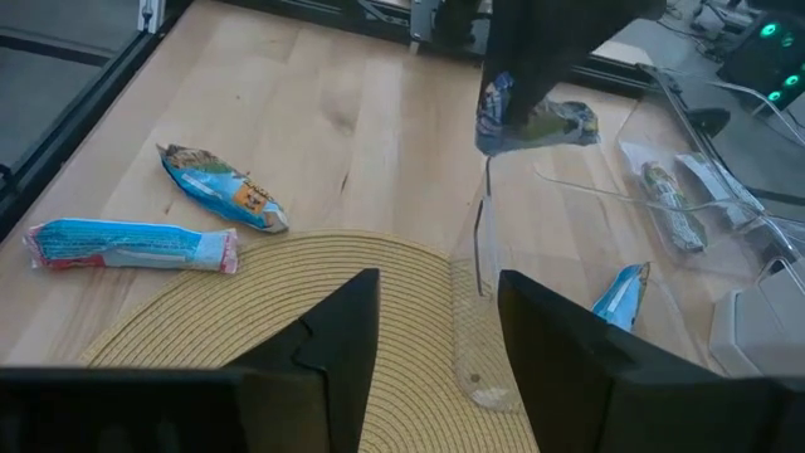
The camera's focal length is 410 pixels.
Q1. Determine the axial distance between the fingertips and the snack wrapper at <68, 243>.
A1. About 15.2 cm

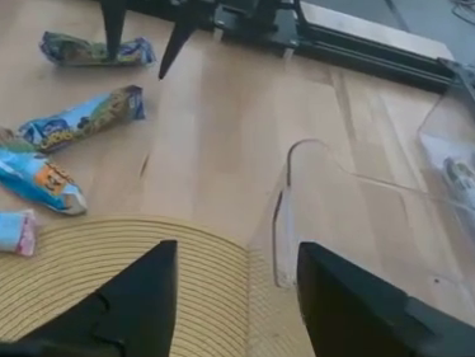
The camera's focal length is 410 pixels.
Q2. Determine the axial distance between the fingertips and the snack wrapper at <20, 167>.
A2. About 22.3 cm

